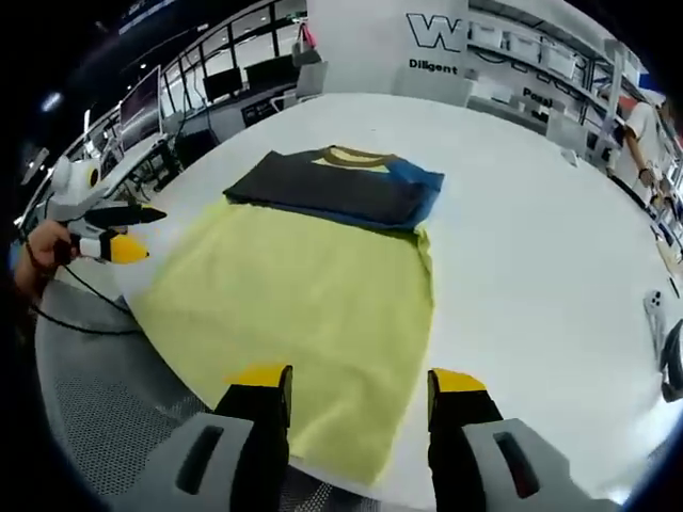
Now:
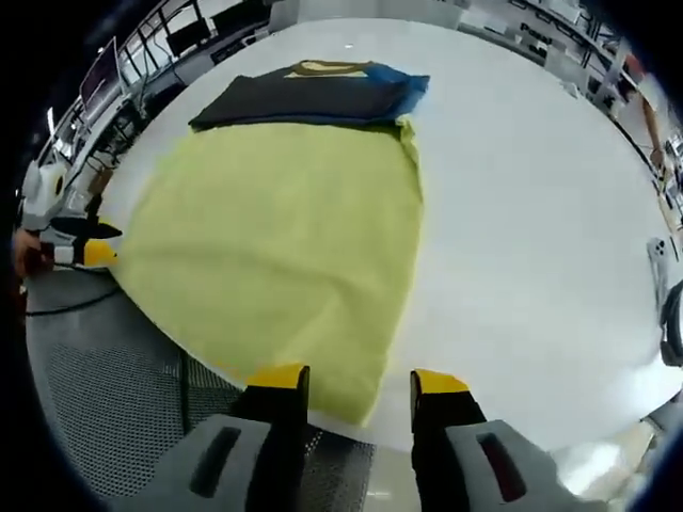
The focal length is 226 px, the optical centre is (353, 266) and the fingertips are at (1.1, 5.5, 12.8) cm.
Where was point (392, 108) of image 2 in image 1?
[411, 214]
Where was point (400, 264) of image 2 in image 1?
[411, 361]
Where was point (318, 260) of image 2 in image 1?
[340, 355]
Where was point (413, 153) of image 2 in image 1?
[428, 262]
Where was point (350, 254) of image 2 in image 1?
[369, 352]
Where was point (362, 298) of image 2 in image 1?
[377, 388]
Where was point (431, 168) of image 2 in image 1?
[443, 261]
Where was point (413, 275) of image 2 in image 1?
[422, 370]
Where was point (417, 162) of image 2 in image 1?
[431, 271]
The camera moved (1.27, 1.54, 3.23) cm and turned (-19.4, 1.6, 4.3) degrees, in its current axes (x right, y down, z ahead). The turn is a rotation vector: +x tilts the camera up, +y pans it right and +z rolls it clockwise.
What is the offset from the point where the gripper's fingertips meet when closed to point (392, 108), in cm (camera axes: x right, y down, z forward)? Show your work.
Match in image 1: (411, 214)
Lens distortion: too large to triangulate
Depth ≈ 18.5 cm
Right of the camera ≈ 3.9 cm
Down from the camera ≈ -16.1 cm
Offset = (right, down, depth) - fingertips = (3.9, -16.1, 18.5) - (1.1, 5.5, 12.8) = (2.8, -21.6, 5.7) cm
Between the fingers? no
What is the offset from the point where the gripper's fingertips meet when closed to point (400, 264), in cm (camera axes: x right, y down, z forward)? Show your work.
Match in image 1: (411, 361)
Lens distortion: too large to triangulate
Depth ≈ 14.7 cm
Right of the camera = (x - centre x) × depth / focal length = (400 - 353) × 14.7 / 226 = 3.1 cm
Down from the camera = (y - centre y) × depth / focal length = (264 - 266) × 14.7 / 226 = -0.1 cm
Offset = (right, down, depth) - fingertips = (3.1, -0.1, 14.7) - (1.1, 5.5, 12.8) = (2.0, -5.6, 1.9) cm
Between the fingers? no
